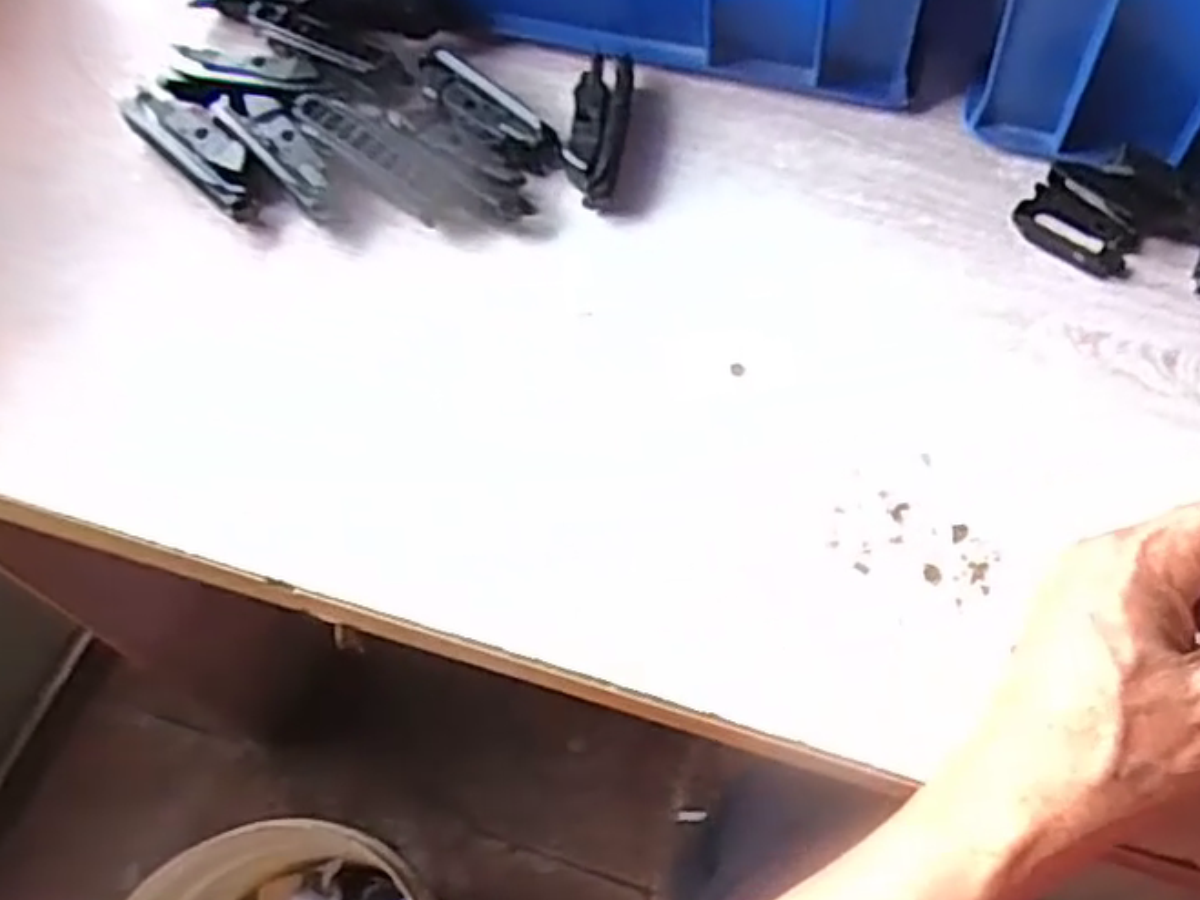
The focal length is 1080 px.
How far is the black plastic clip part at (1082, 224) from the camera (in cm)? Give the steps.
Edge pixels: (1016, 203), (1129, 273)
Real size ~ 5.6 cm
Size in the image = sqrt((1129 - 1016)**2 + (273 - 203)**2) = 133 px
Depth = focal length * real size / size in the image = 1080 * 5.6 / 133 = 45.5 cm
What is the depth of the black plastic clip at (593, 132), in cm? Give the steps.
Edge pixels: (621, 55), (591, 210)
Real size ~ 6.8 cm
Size in the image = sqrt((621 - 591)**2 + (210 - 55)**2) = 158 px
Depth = focal length * real size / size in the image = 1080 * 6.8 / 158 = 46.5 cm
